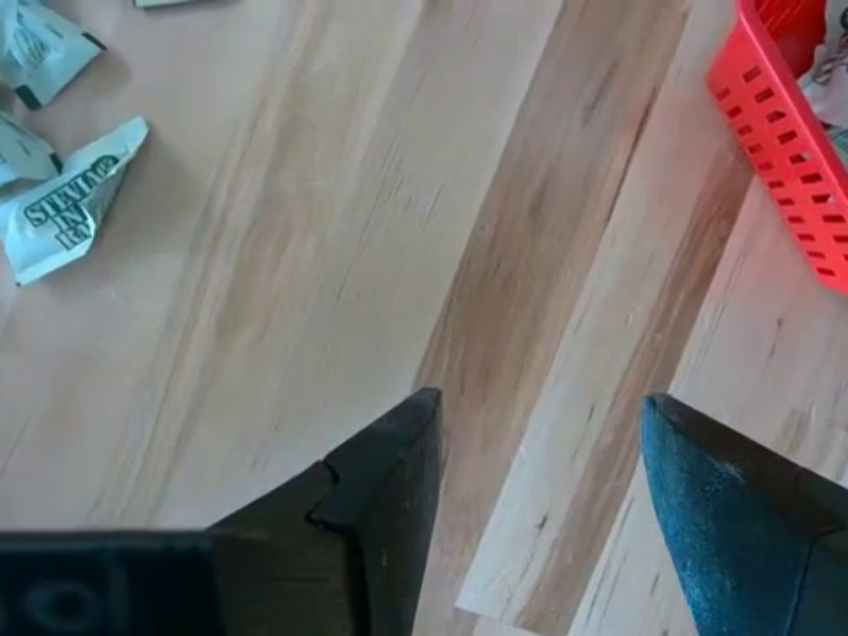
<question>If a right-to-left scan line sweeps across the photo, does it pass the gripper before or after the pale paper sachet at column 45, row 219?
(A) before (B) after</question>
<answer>(A)</answer>
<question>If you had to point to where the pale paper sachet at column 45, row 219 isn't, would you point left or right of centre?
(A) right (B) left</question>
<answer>(A)</answer>
